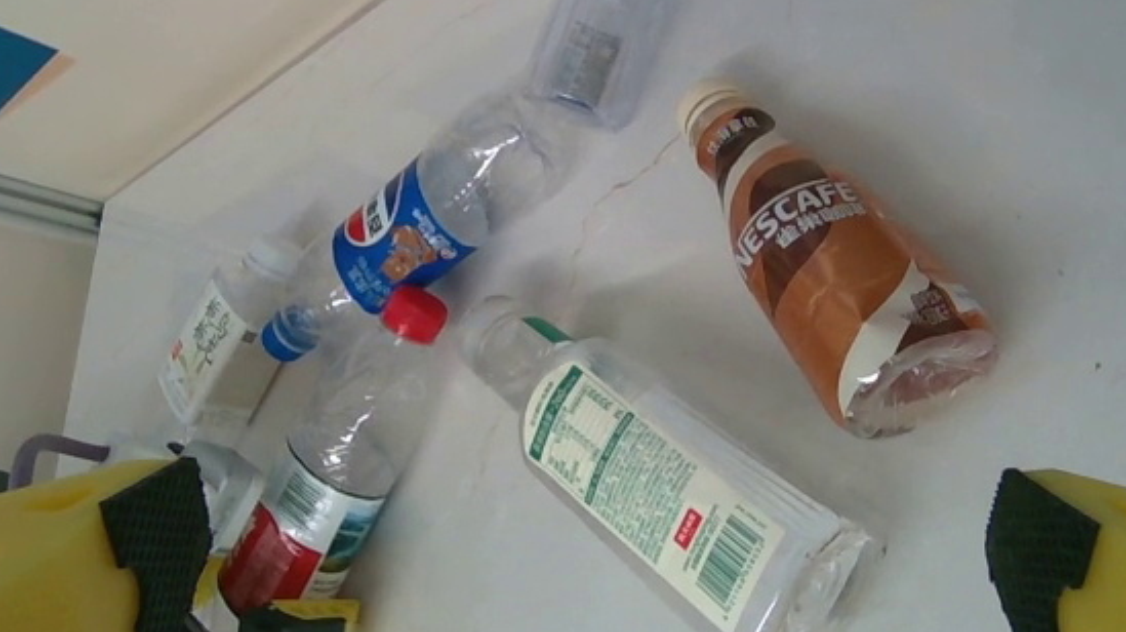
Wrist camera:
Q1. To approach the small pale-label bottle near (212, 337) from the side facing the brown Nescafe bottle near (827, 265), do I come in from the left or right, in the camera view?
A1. right

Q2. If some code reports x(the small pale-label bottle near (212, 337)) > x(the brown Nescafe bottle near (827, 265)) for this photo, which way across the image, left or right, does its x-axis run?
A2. left

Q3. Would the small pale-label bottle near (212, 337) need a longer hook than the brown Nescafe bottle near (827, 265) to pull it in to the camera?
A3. yes

